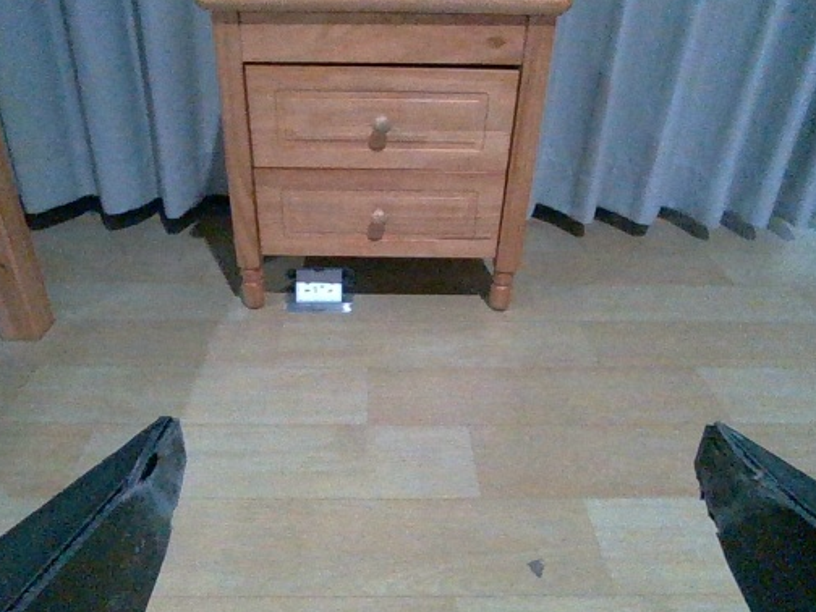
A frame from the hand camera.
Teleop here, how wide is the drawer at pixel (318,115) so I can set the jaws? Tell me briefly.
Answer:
About 13.6 centimetres.
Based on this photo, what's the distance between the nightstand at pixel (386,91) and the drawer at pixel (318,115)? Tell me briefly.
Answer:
Just about 10.0 centimetres.
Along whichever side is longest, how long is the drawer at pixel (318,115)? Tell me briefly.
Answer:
Roughly 36.6 centimetres.
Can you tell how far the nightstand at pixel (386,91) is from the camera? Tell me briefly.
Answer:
About 88.6 centimetres.
